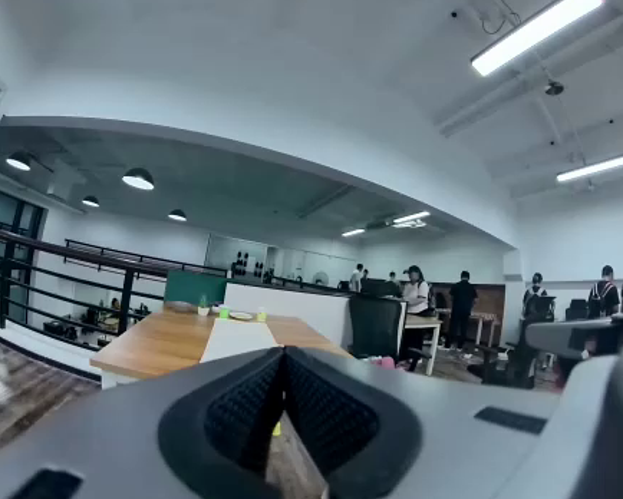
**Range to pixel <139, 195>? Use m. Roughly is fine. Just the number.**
4.5

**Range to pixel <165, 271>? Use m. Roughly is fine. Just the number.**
1.4

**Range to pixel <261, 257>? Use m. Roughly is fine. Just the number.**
5.6

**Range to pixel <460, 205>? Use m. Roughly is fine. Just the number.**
2.9

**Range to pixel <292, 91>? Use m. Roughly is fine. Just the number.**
1.9

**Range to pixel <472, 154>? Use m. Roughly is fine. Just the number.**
3.2

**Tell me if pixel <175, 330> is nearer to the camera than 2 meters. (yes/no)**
Yes

